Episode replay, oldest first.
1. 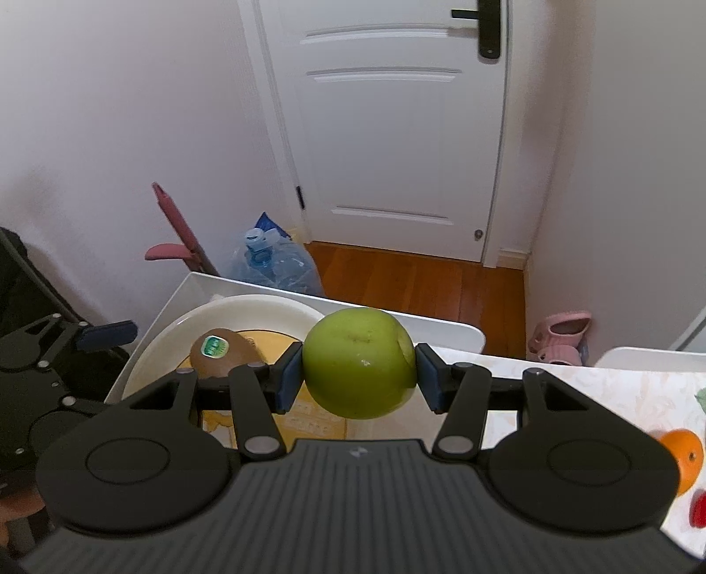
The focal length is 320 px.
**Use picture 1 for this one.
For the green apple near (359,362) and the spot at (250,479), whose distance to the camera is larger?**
the green apple near (359,362)

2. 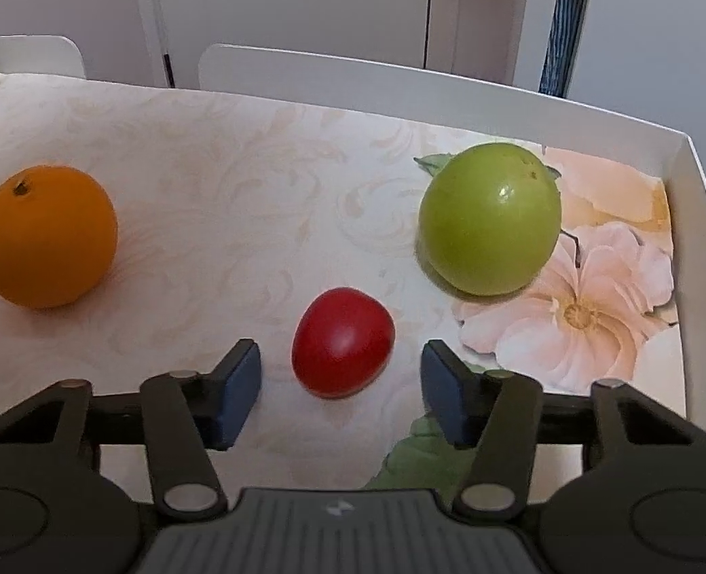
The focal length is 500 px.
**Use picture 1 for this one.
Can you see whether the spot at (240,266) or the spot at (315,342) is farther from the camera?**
the spot at (240,266)

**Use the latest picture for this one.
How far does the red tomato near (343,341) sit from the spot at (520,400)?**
7.1 centimetres

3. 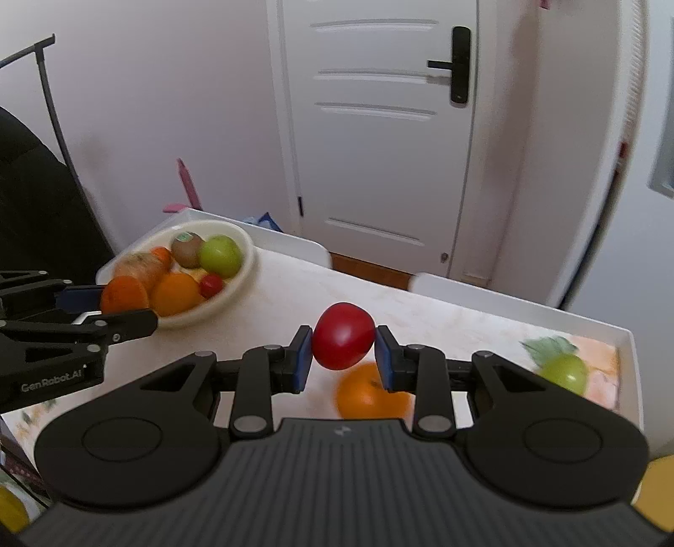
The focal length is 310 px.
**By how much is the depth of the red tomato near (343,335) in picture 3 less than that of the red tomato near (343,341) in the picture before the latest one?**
2.3 centimetres

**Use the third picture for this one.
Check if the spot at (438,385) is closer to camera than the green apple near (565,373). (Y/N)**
Y

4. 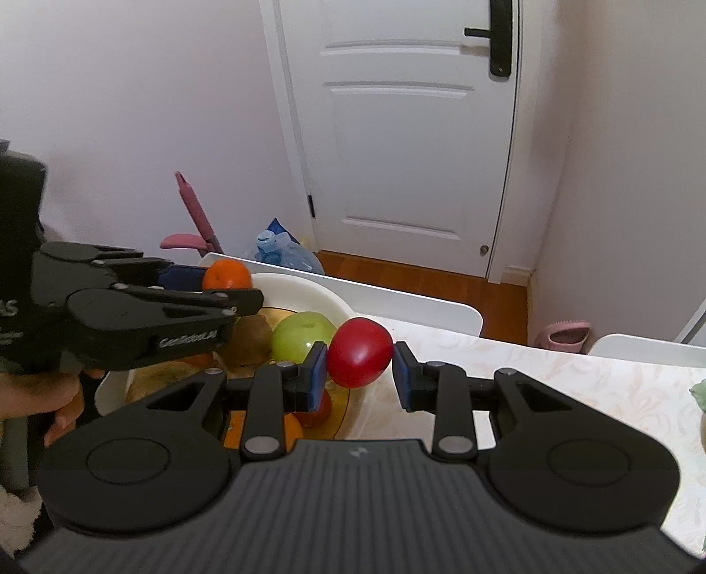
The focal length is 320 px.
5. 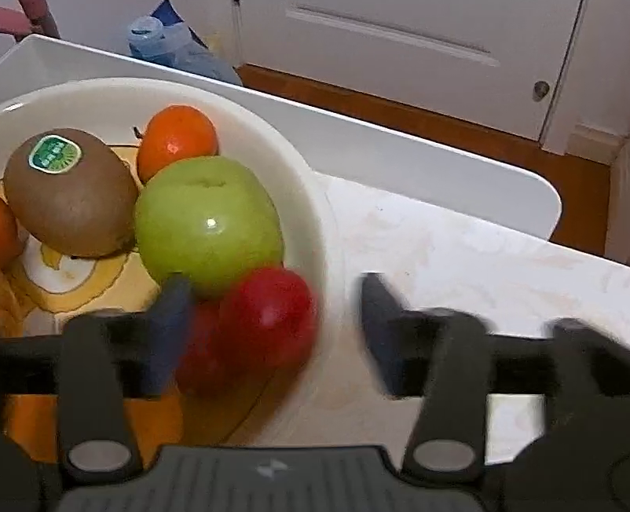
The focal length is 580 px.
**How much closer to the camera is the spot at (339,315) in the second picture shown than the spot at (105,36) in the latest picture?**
83.4 centimetres

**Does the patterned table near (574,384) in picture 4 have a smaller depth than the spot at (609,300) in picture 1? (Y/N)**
Y

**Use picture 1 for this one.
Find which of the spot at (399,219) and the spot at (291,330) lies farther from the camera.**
the spot at (399,219)

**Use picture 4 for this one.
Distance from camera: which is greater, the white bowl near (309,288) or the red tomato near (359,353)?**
the white bowl

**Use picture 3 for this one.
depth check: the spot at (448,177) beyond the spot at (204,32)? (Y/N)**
Y

